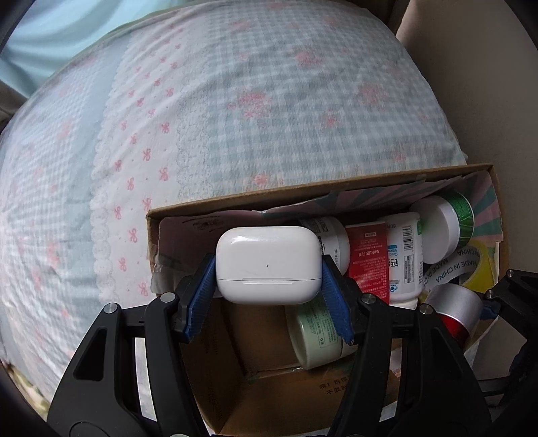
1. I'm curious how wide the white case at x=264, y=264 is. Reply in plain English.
Looks like 55 mm.
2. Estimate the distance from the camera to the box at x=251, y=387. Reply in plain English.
Somewhere near 146 mm.
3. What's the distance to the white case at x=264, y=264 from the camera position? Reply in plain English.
I'd say 104 mm.
